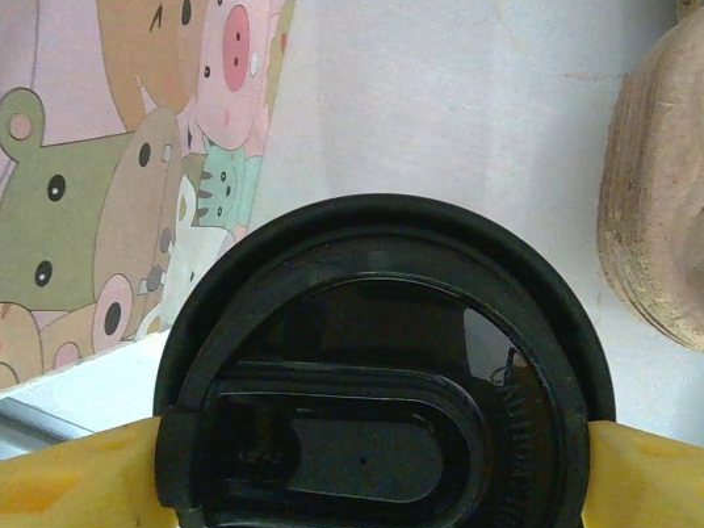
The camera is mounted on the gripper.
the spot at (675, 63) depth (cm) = 12.3
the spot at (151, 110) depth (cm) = 13.2
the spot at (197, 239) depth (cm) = 18.1
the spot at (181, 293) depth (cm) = 17.8
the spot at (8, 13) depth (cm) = 8.4
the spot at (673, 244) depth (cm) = 12.6
